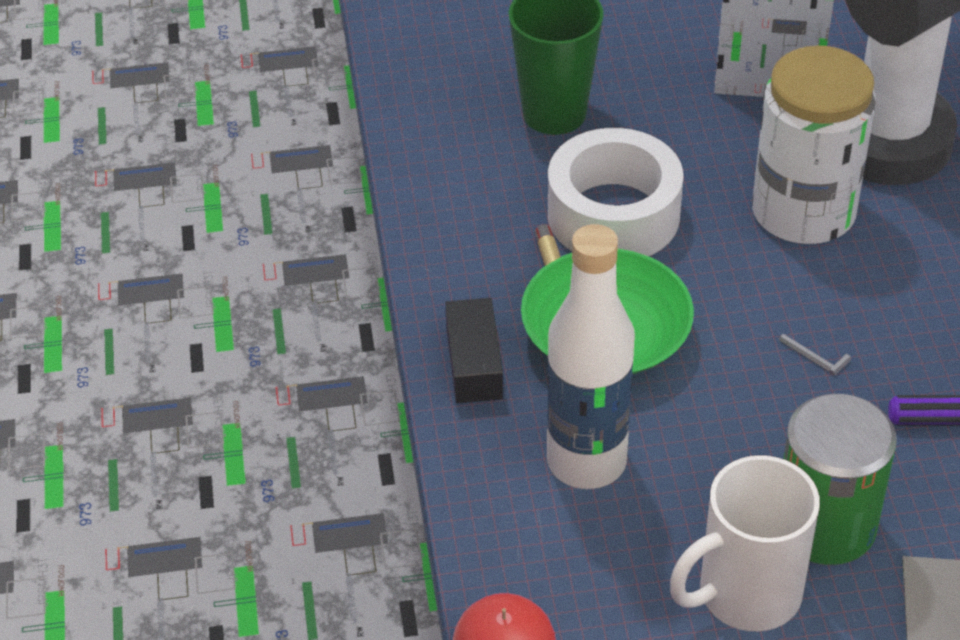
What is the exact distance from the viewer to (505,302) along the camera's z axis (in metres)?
1.60

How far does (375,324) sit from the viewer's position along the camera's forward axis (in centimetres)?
247.7

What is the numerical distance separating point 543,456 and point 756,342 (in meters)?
0.20

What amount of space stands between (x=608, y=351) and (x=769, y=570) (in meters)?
0.18

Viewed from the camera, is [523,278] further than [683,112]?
No

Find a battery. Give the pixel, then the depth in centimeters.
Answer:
(546,244), 162.7 centimeters

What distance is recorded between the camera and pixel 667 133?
5.696 feet

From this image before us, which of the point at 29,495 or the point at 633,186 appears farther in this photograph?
the point at 29,495

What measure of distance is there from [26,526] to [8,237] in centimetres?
47.5

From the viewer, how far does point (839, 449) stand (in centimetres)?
135.6

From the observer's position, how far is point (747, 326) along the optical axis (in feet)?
5.19

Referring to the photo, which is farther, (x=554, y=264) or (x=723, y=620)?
(x=554, y=264)

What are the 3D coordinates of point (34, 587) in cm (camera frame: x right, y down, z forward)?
(-49.6, 29.8, 221.8)

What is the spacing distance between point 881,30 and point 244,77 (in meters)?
1.38

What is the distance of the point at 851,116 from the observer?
60.75 inches

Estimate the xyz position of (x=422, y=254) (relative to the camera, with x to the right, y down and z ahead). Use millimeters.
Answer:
(-47, -54, 1642)

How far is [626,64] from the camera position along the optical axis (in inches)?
70.83

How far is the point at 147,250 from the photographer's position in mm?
2570
